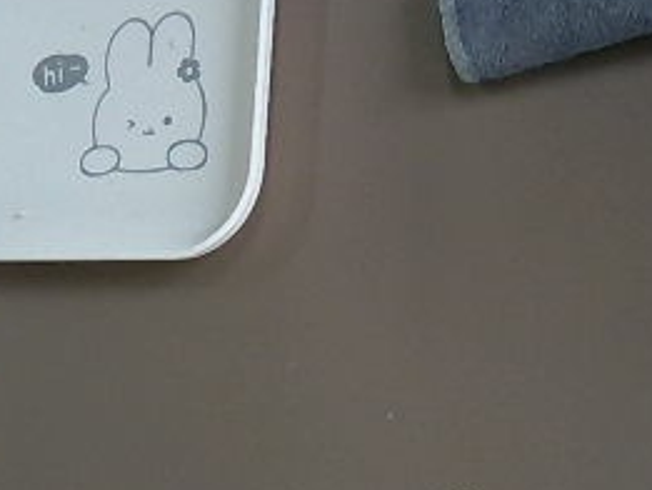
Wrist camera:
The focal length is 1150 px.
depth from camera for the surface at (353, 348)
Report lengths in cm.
40.0 cm
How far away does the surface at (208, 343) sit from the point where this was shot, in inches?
16.9 in
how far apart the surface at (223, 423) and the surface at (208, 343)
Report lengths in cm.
3.0 cm
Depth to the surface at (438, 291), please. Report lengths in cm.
38.8 cm
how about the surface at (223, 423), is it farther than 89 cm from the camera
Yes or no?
No
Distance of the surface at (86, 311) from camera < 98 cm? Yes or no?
Yes
